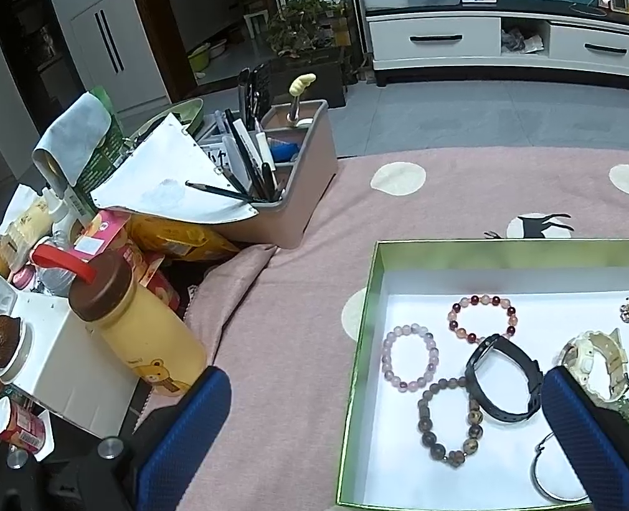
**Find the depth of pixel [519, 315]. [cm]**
30.1 centimeters

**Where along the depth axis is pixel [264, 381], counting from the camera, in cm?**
33.0 centimeters

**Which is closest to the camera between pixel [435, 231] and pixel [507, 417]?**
pixel [507, 417]

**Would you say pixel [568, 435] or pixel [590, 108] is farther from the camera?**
pixel [590, 108]

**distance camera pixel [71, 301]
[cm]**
26.3 centimeters

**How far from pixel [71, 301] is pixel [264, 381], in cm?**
18.3 centimeters

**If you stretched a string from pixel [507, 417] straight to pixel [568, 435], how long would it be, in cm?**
18.9 centimeters

